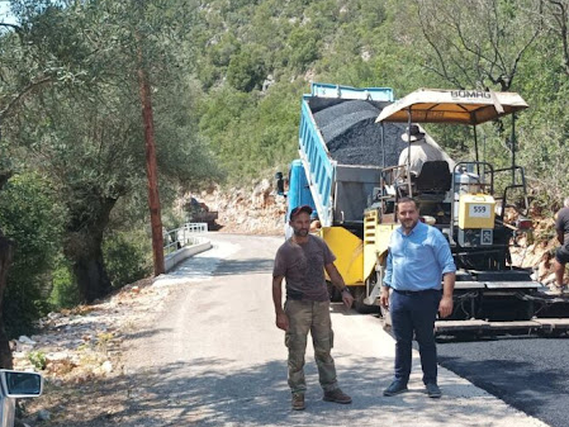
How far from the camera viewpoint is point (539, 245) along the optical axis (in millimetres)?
12283

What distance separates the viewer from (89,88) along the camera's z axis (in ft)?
24.0

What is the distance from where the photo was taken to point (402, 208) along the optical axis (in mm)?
6270

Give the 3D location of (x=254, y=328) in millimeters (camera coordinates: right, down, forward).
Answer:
(-428, 1626, 10208)

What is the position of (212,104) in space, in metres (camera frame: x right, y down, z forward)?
(-5.85, -8.83, 58.75)

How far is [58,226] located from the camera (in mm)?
16296

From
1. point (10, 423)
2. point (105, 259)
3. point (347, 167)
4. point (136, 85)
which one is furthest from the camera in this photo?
point (105, 259)

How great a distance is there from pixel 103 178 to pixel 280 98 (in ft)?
121

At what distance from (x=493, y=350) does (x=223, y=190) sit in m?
39.1

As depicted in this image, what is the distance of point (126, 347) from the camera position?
9.71 meters

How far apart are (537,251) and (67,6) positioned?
8.53 meters

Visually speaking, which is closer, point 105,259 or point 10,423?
point 10,423

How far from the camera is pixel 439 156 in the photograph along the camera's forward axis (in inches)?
410

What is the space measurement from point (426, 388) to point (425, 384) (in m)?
0.07

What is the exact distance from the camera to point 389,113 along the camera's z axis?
9.73 meters

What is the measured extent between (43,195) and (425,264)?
454 inches

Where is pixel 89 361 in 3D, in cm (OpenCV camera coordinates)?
(-244, 186, 912)

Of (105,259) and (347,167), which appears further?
(105,259)

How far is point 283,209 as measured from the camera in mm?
40763

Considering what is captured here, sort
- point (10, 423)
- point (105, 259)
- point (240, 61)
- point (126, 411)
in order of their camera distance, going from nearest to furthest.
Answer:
point (10, 423)
point (126, 411)
point (105, 259)
point (240, 61)

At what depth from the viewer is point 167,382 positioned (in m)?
7.52

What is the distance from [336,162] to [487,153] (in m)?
6.47

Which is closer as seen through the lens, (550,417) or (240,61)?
(550,417)
